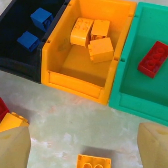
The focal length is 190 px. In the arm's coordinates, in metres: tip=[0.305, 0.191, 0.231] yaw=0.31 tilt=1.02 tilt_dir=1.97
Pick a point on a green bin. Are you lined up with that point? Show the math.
Green bin: at (150, 111)
Where the gripper would land if lowered straight down: (104, 163)
Offset right in the image ≈ 0.073 m
Offset up in the image ≈ 0.064 m
Image right, in the arm's axes = (cos(yaw), sin(yaw)) = (cos(0.31), sin(0.31)) = (0.952, 0.305)
Image up, in the arm's axes = (-sin(yaw), cos(yaw)) = (-0.305, 0.952)
Move = offset right · image right + offset up · image up = 0.073 · (0.952, 0.305) + 0.064 · (-0.305, 0.952) = (0.050, 0.083) m
Target = tip + move = (0.305, 0.191) + (0.050, 0.083) = (0.355, 0.274) m
Distance to move = √(0.050² + 0.083²) = 0.097 m
Lined up (within 0.02 m)? 0.097 ≥ 0.02, so no
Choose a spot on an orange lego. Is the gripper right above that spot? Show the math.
Orange lego: at (93, 165)
Where the gripper would land if lowered straight down: (104, 163)
Offset right in the image ≈ -0.015 m
Offset up in the image ≈ -0.001 m
Image right, in the arm's axes = (cos(yaw), sin(yaw)) = (cos(0.31), sin(0.31)) = (0.952, 0.305)
Image up, in the arm's axes = (-sin(yaw), cos(yaw)) = (-0.305, 0.952)
Move = offset right · image right + offset up · image up = -0.015 · (0.952, 0.305) + (-0.001) · (-0.305, 0.952) = (-0.014, -0.006) m
Target = tip + move = (0.305, 0.191) + (-0.014, -0.006) = (0.291, 0.185) m
Distance to move = √((-0.014)² + (-0.006)²) = 0.015 m
Lined up (within 0.02 m)? 0.015 < 0.02, so yes
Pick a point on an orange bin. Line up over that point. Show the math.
Orange bin: at (73, 82)
Where the gripper would land if lowered straight down: (104, 163)
Offset right in the image ≈ -0.040 m
Offset up in the image ≈ 0.116 m
Image right, in the arm's axes = (cos(yaw), sin(yaw)) = (cos(0.31), sin(0.31)) = (0.952, 0.305)
Image up, in the arm's axes = (-sin(yaw), cos(yaw)) = (-0.305, 0.952)
Move = offset right · image right + offset up · image up = -0.040 · (0.952, 0.305) + 0.116 · (-0.305, 0.952) = (-0.073, 0.098) m
Target = tip + move = (0.305, 0.191) + (-0.073, 0.098) = (0.232, 0.289) m
Distance to move = √((-0.073)² + 0.098²) = 0.122 m
Lined up to begin with (within 0.02 m)? 0.122 ≥ 0.02, so no
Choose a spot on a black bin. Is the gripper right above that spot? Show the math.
Black bin: at (14, 66)
Where the gripper would land if lowered straight down: (104, 163)
Offset right in the image ≈ -0.150 m
Offset up in the image ≈ 0.160 m
Image right, in the arm's axes = (cos(yaw), sin(yaw)) = (cos(0.31), sin(0.31)) = (0.952, 0.305)
Image up, in the arm's axes = (-sin(yaw), cos(yaw)) = (-0.305, 0.952)
Move = offset right · image right + offset up · image up = -0.150 · (0.952, 0.305) + 0.160 · (-0.305, 0.952) = (-0.192, 0.107) m
Target = tip + move = (0.305, 0.191) + (-0.192, 0.107) = (0.113, 0.298) m
Distance to move = √((-0.192)² + 0.107²) = 0.220 m
Lined up (within 0.02 m)? 0.220 ≥ 0.02, so no
